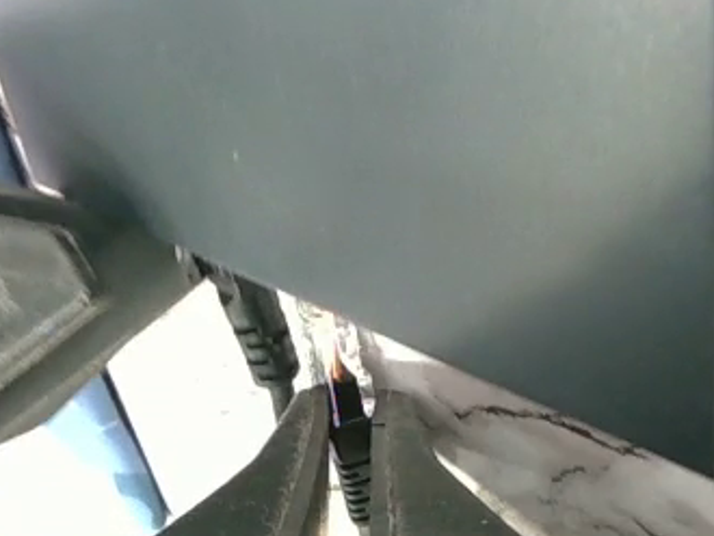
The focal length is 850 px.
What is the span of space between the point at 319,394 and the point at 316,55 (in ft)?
0.234

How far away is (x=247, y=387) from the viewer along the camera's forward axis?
0.206 metres

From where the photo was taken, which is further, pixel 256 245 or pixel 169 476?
pixel 169 476

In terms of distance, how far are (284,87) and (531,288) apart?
33mm

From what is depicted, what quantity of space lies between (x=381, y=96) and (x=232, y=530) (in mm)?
45

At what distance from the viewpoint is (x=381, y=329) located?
9.0 centimetres

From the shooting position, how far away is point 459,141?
0.219 feet

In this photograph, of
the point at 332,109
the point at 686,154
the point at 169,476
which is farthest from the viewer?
the point at 169,476

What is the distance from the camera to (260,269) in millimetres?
110

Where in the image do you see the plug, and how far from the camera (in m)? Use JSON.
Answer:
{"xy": [342, 407], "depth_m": 0.134}

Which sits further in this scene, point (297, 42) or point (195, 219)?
point (195, 219)

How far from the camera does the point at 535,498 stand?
12.8cm

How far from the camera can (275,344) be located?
0.145 metres

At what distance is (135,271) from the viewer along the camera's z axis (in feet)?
0.511

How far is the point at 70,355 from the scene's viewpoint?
0.547ft

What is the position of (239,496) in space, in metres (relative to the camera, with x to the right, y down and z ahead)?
(-0.013, 0.026, 0.095)

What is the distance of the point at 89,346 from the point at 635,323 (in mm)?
127

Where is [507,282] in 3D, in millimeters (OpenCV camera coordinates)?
(12, 1, 69)
